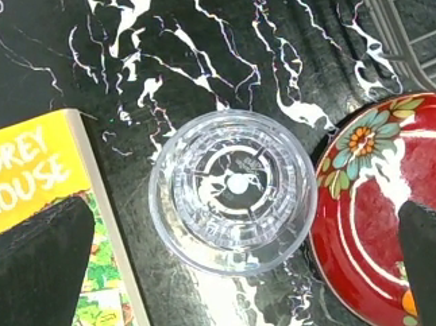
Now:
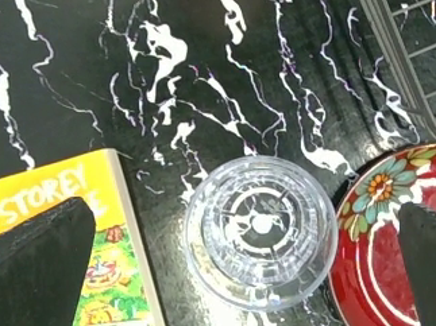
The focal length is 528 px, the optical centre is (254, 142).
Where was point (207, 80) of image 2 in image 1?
[174, 31]
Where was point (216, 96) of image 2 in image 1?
[184, 48]
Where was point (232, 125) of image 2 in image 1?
[203, 80]
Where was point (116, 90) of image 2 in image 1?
[76, 45]
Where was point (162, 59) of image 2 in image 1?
[124, 10]
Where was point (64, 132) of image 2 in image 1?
[20, 93]
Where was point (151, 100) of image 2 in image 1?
[114, 55]
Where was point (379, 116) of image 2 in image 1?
[360, 66]
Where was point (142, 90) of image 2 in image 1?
[104, 45]
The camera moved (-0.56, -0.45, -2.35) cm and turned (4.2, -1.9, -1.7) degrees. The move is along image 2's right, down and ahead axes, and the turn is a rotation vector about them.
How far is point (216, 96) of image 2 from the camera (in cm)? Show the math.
Same point in image 1: (184, 48)
Lens distortion: small
With the camera's turn undone = (184, 48) rotated by (-4.2, 1.9, 1.7) degrees = (205, 86)
Shift in x = 205 - 216 = -11 px
Pixels from centre = 205 - 254 = -49 px
Depth = (focal length × move right - pixels from centre × move ahead) / shift = (528 × (-0.56) - (-49) × (-2.35)) / (-11) = (-295.68 - 115.15) / (-11) = -410.83 / (-11) = 37.3 cm
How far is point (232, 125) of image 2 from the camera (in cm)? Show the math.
Same point in image 1: (203, 80)
Lens distortion: small
With the camera's turn undone = (203, 80) rotated by (-4.2, 1.9, 1.7) degrees = (222, 118)
Shift in x = 222 - 232 = -10 px
Pixels from centre = 222 - 254 = -32 px
Depth = (focal length × move right - pixels from centre × move ahead) / shift = (528 × (-0.56) - (-32) × (-2.35)) / (-10) = (-295.68 - 75.2) / (-10) = -370.88 / (-10) = 37.1 cm
